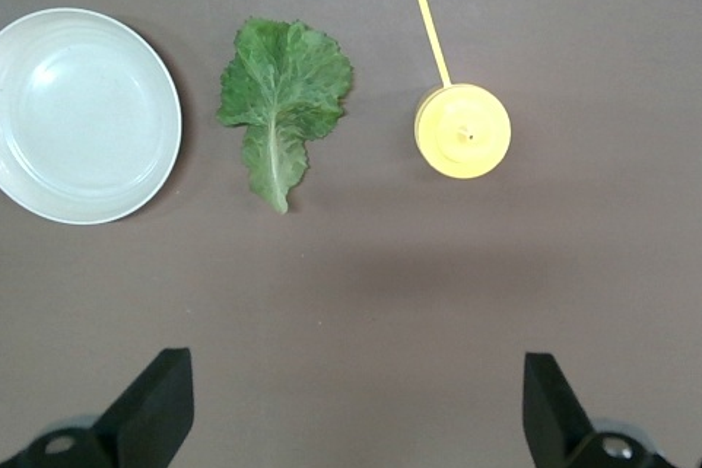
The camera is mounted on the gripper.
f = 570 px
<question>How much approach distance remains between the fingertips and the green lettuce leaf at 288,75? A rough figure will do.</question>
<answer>14 in</answer>
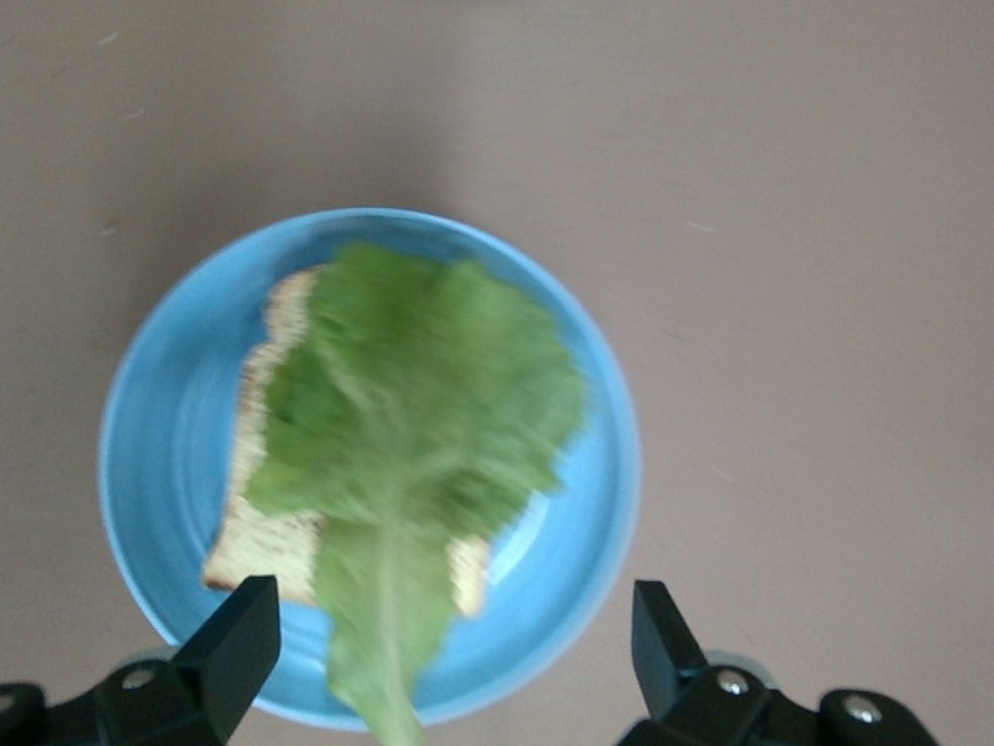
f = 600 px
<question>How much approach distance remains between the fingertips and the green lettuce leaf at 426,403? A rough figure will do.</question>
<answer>2 in</answer>
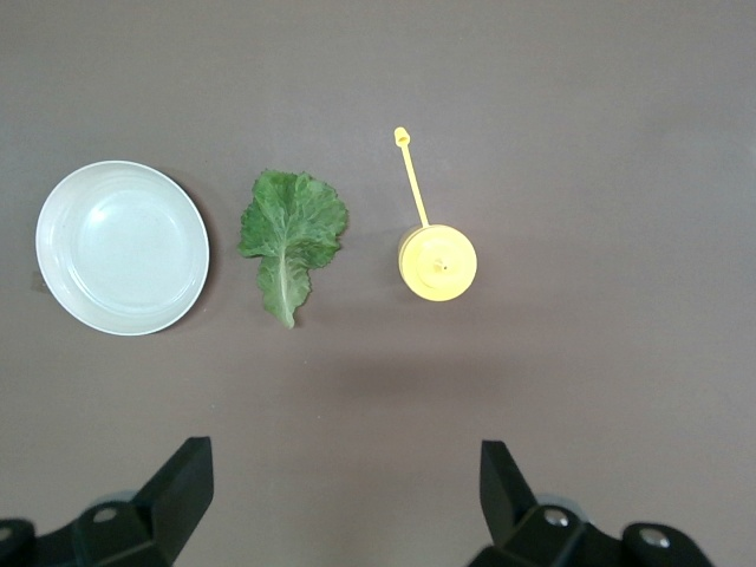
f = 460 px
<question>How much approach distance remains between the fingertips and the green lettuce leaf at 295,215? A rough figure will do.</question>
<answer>14 in</answer>
